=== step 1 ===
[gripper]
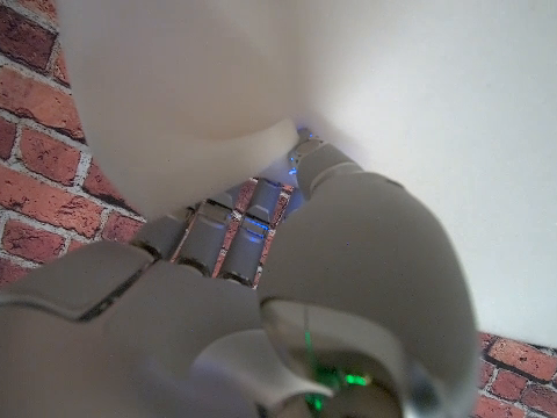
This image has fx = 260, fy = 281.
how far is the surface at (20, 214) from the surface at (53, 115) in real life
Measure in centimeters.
16.0 centimetres
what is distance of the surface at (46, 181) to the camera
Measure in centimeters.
38.4 centimetres
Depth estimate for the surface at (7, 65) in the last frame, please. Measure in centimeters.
35.1 centimetres
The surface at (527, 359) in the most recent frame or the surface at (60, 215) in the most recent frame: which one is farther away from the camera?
the surface at (527, 359) in the most recent frame
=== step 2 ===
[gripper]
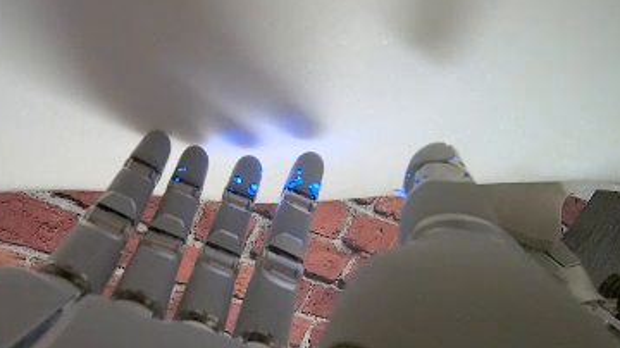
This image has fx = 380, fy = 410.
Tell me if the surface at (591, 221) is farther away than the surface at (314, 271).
yes
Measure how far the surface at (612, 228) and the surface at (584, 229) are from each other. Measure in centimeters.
8.2 centimetres
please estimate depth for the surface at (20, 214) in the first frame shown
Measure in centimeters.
38.4 centimetres
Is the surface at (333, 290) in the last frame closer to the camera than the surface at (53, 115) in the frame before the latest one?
no
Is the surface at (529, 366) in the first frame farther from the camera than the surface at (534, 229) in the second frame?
yes
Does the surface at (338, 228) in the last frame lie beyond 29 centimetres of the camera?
yes
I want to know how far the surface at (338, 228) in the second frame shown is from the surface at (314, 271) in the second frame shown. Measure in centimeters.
7.8 centimetres
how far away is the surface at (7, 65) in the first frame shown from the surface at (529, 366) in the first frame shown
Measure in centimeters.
113.9 centimetres
